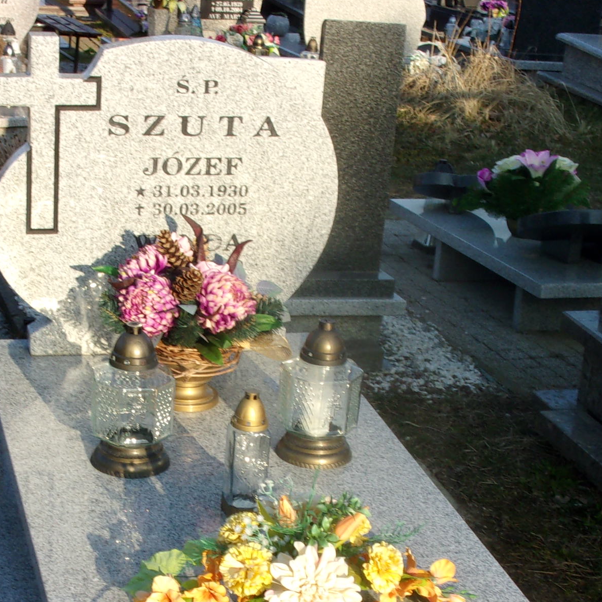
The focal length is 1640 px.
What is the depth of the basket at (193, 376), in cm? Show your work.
Endpoints: (155, 350), (241, 350)
Physical size ~ 18.1 cm
Size in pixels = 241 - 155 = 86 px
Distance from the camera = focal length * physical size / size in pixels = 1640 * 18.1 / 86 = 345.2 cm
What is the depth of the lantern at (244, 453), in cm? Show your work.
Endpoints: (255, 391), (245, 510)
Physical size ~ 21.8 cm
Size in pixels = sqrt((255 - 245)**2 + (510 - 391)**2) = 119 px
Distance from the camera = focal length * physical size / size in pixels = 1640 * 21.8 / 119 = 300.4 cm
